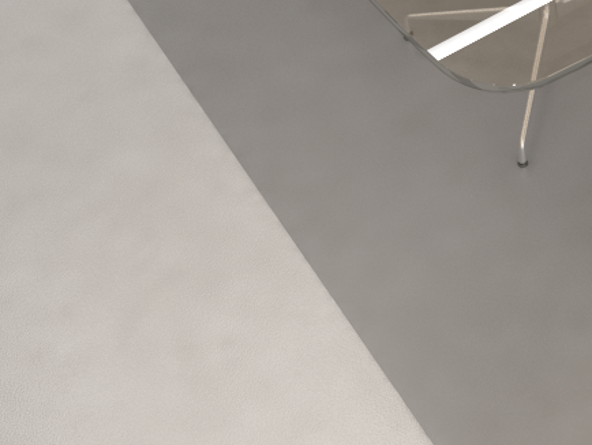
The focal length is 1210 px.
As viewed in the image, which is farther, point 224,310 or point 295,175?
point 295,175

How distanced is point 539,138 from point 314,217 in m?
0.69

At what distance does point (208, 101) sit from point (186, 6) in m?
0.46

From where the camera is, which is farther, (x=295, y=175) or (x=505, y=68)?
(x=295, y=175)

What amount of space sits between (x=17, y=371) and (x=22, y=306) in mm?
211

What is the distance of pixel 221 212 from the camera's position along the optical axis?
11.6 ft

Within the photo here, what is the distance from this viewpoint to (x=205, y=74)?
3895 millimetres

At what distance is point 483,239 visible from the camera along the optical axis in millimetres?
3292

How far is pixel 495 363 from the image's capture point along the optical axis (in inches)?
120

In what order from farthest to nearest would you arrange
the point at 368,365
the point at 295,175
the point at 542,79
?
1. the point at 295,175
2. the point at 368,365
3. the point at 542,79

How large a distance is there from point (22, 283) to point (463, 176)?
128cm

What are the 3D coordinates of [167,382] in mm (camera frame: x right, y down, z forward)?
(-332, 418, 3239)

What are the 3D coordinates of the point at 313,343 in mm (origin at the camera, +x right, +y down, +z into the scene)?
(47, 318, 3216)

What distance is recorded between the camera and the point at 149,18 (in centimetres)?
411

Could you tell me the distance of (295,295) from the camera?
10.9 feet

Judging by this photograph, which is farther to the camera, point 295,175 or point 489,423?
point 295,175

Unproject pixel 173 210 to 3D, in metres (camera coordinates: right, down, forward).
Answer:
(-0.35, -0.03, 3.59)

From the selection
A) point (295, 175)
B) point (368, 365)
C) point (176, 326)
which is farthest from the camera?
point (295, 175)

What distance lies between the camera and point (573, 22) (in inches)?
107

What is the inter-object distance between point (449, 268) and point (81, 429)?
3.42 feet

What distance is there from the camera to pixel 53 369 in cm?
334

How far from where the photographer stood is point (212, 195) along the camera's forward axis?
359 cm

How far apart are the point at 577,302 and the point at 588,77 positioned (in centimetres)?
80
